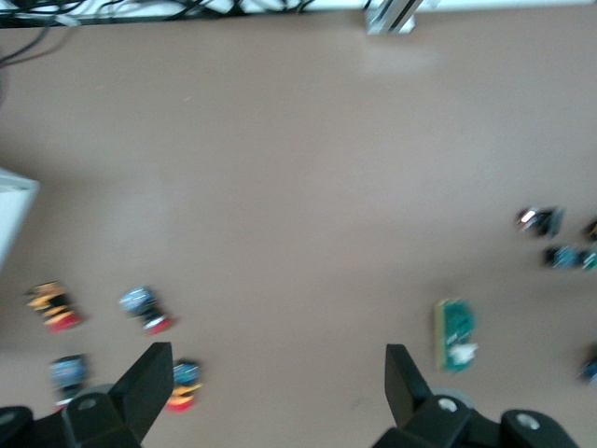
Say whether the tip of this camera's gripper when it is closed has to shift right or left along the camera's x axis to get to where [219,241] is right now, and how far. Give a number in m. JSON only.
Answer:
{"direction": "left", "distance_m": 0.126}

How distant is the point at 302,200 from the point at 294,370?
0.295m

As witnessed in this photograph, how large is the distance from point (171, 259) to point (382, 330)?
15.27 inches

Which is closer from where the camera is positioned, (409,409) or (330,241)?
(409,409)

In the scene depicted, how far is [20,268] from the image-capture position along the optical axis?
56.9 centimetres

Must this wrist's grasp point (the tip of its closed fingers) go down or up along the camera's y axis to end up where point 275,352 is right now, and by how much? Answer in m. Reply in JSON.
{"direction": "down", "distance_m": 0.152}

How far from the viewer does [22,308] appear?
1.872ft

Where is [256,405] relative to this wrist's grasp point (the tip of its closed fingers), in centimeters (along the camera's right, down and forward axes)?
(-6.6, 24.4, 45.6)

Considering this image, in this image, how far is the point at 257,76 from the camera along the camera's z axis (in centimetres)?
60.6

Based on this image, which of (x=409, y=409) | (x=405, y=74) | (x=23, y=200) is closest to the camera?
(x=409, y=409)

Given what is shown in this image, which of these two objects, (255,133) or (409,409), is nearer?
(409,409)

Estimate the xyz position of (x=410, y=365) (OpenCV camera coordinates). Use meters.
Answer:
(0.040, 0.050, 0.131)

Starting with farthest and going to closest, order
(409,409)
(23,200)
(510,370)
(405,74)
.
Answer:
(510,370) → (405,74) → (23,200) → (409,409)

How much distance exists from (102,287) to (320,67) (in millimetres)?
517

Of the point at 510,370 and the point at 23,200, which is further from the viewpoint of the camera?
the point at 510,370

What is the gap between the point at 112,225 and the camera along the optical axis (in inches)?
22.98

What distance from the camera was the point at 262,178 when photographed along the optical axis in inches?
24.08

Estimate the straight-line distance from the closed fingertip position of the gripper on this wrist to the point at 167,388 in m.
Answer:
0.048

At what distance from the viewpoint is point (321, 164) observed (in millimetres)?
623

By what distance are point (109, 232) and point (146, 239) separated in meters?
0.059

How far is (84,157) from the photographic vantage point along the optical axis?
0.576m

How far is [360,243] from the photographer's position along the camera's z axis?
636mm

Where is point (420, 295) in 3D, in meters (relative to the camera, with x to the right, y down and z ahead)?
(0.215, 0.122, 0.653)

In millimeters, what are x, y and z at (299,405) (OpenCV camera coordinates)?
(-3, 310, 629)

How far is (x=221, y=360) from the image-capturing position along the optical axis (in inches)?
24.05

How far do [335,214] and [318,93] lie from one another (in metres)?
0.209

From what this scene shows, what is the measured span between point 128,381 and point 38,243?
581mm
